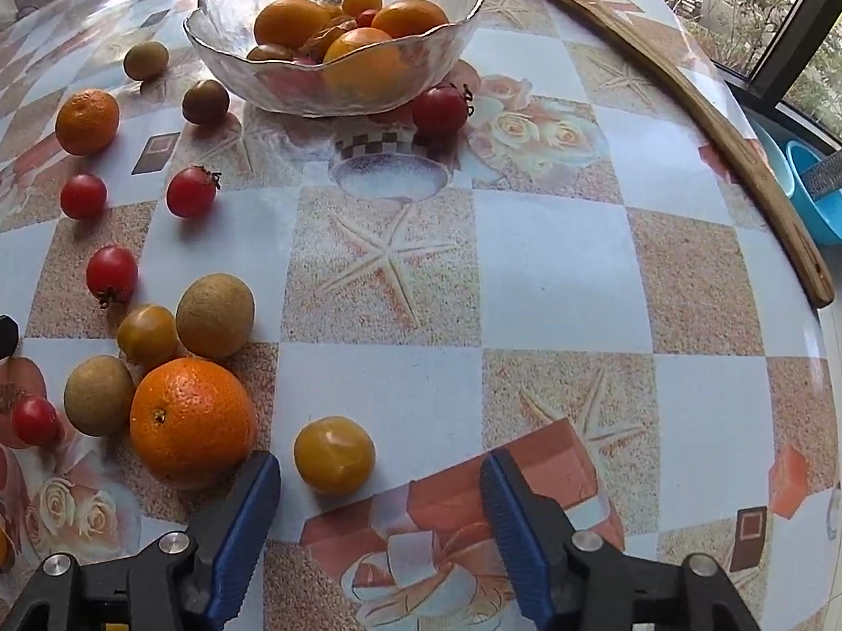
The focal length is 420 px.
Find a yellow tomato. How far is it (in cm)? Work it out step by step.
Position in the image: (334, 446)
Edge pixels: (304, 426), (362, 484)
Span in pixels = √((362 − 304)² + (484 − 426)²) = 82 px
Real span ≈ 2.3 cm
Depth = focal length × real span / span in pixels = 420 × 2.3 / 82 = 11.8 cm
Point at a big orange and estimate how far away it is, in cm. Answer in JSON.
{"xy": [193, 411], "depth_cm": 10.1}
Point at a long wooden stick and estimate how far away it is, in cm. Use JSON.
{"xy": [630, 49], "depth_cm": 16.3}
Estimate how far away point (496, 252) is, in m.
0.14
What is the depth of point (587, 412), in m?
0.13
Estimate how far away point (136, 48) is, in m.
0.17
